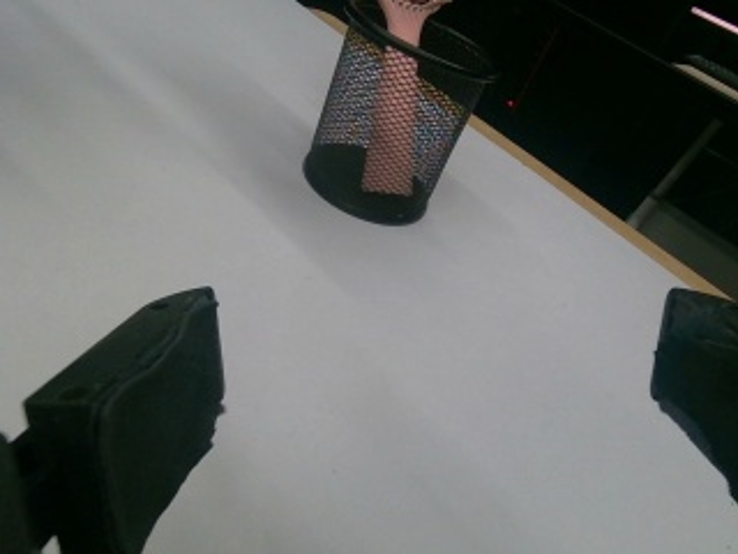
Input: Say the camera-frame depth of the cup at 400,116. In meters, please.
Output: Its depth is about 0.258 meters.
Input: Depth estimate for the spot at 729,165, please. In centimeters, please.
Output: Estimated at 142.5 centimeters.
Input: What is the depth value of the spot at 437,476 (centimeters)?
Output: Around 18.2 centimeters.
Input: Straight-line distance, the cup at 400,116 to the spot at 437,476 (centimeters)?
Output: That's roughly 17.3 centimeters.
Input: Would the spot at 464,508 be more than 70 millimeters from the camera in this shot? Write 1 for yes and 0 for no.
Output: 1
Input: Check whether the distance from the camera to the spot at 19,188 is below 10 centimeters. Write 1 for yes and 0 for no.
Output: 0
